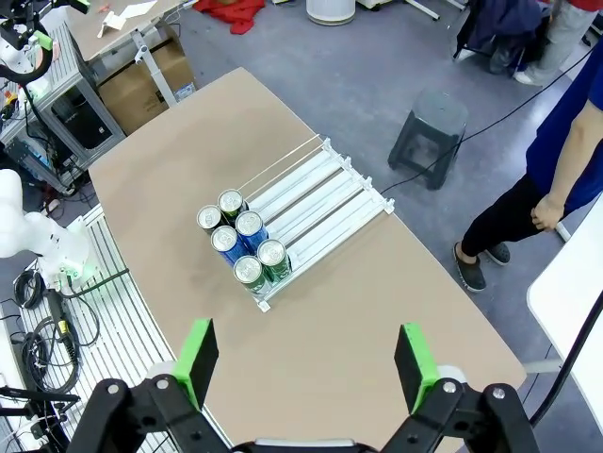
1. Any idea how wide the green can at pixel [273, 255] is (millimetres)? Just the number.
46
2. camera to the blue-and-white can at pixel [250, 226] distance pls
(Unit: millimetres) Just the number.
632
